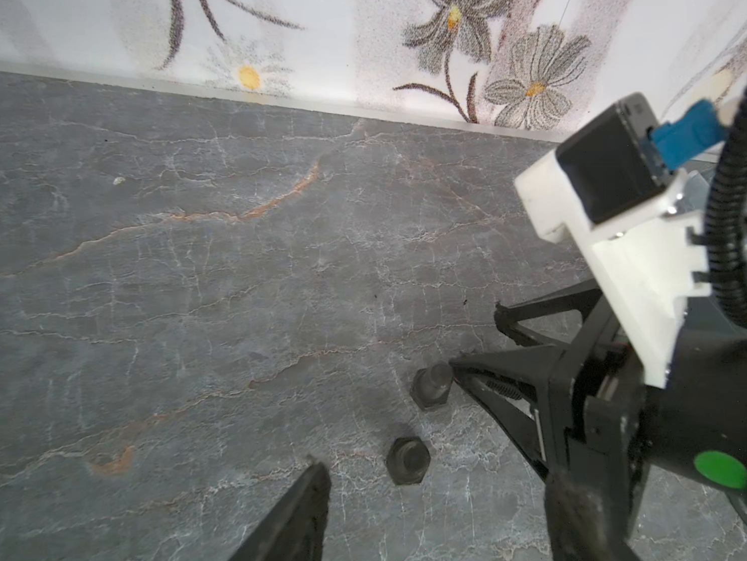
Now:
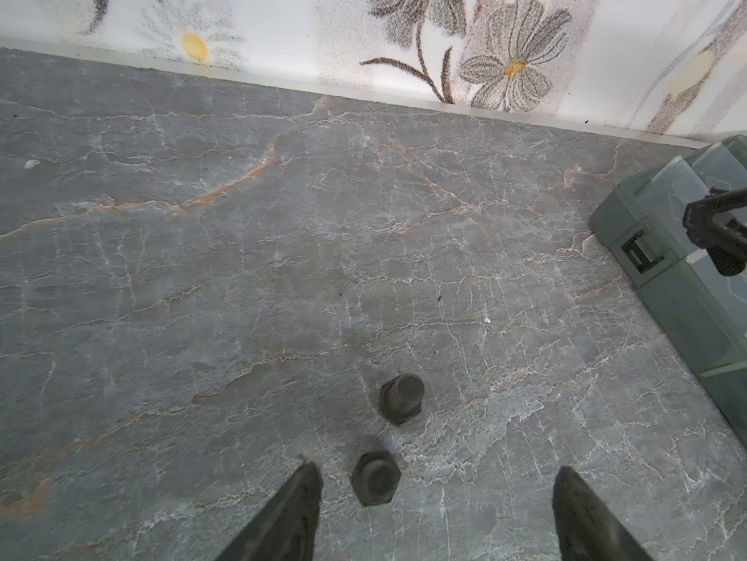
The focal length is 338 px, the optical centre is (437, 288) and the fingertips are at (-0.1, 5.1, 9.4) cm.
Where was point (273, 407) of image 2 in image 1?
[317, 394]
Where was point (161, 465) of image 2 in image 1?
[223, 439]
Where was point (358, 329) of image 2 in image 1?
[391, 328]
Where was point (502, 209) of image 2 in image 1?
[523, 220]
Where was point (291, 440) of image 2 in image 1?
[333, 424]
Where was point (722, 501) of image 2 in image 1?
[740, 505]
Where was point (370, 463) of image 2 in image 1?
[404, 444]
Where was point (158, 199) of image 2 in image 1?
[220, 211]
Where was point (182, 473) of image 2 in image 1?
[240, 448]
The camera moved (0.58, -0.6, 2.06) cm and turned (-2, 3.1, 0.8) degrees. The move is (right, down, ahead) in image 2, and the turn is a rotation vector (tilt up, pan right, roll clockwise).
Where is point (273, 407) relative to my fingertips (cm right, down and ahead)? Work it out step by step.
Same point in image 1: (317, 394)
Lens distortion: small
With the camera's turn undone = (317, 394) rotated by (2, -3.1, -0.8) degrees = (299, 385)
Disparity in x = 299 - 273 = 26 px
Pixels from centre = 299 - 437 = -138 px
Depth = (focal length * move right - pixels from centre * move ahead) / disparity = (338 * 0.58 - (-138) * 2.06) / 26 = (196.04 - (-284.28)) / 26 = 480.32 / 26 = 18.5 cm
Right of the camera: about -9.0 cm
Down from the camera: about 6.1 cm
Offset = (right, down, depth) - fingertips = (-9.0, 6.1, 18.5) - (-0.1, 5.1, 9.4) = (-8.9, 1.0, 9.1) cm
Between the fingers? no
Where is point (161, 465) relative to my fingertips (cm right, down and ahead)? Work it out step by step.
Same point in image 1: (223, 439)
Lens distortion: small
With the camera's turn undone = (223, 439) rotated by (2, -3.1, -0.8) degrees = (202, 433)
Disparity in x = 202 - 161 = 41 px
Pixels from centre = 202 - 437 = -235 px
Depth = (focal length * move right - pixels from centre * move ahead) / disparity = (338 * 0.58 - (-235) * 2.06) / 41 = (196.04 - (-484.1)) / 41 = 680.14 / 41 = 16.6 cm
Right of the camera: about -13.7 cm
Down from the camera: about 8.2 cm
Offset = (right, down, depth) - fingertips = (-13.7, 8.2, 16.6) - (-0.1, 5.1, 9.4) = (-13.6, 3.1, 7.2) cm
Between the fingers? no
